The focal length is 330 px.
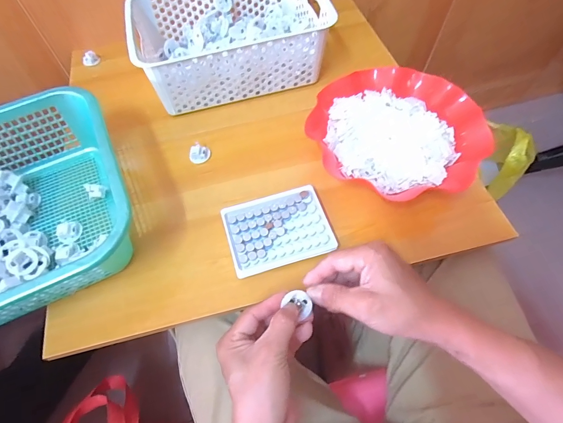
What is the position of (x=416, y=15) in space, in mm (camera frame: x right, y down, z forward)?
(325, -474, 832)

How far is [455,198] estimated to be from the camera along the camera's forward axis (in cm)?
47.1

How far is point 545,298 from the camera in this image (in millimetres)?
924

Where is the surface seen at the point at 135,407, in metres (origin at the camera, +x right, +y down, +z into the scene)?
(-0.242, 0.324, 0.537)

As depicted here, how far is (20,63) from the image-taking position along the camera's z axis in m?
0.661

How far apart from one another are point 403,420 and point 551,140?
121.9 centimetres

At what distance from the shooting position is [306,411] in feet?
1.332

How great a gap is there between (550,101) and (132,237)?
1489mm

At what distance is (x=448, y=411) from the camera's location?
41.7 cm

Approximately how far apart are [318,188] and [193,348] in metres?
0.274

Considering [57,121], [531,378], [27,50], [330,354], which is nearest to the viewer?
[531,378]

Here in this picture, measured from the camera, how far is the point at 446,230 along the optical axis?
0.478 meters

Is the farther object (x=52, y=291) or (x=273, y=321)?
(x=52, y=291)

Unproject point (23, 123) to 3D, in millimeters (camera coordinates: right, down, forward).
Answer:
(-378, -128, 464)

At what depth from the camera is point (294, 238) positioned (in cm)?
43.2

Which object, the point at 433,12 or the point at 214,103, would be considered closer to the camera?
the point at 214,103

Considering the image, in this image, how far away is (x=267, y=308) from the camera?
1.121 ft

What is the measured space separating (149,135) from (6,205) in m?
0.229

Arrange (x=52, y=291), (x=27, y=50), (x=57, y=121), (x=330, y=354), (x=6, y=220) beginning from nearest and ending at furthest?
1. (x=52, y=291)
2. (x=6, y=220)
3. (x=57, y=121)
4. (x=27, y=50)
5. (x=330, y=354)

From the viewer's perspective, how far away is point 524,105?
1.285 meters

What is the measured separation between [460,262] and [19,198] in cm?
63.3

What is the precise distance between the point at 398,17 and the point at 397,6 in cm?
2.6

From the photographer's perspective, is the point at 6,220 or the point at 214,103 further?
the point at 214,103
